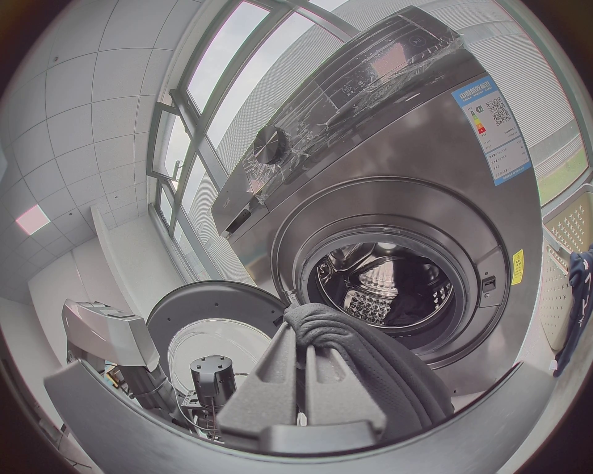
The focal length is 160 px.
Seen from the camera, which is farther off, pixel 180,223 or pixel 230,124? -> pixel 180,223
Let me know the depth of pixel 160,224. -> about 3007 millimetres
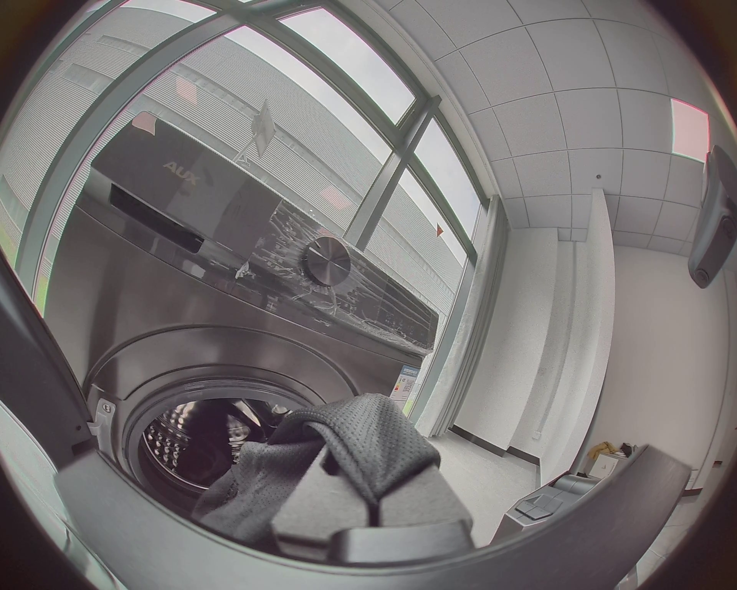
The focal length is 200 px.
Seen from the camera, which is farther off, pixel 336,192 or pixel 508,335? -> pixel 508,335
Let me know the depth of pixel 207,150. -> about 141 millimetres
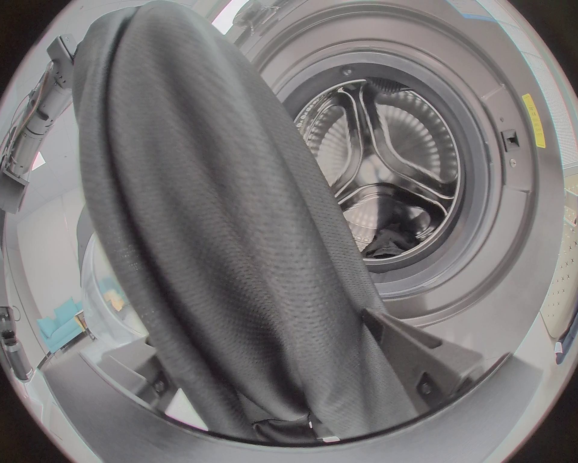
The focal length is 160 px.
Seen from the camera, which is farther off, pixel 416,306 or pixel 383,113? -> pixel 383,113
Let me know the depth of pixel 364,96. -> about 317 millimetres
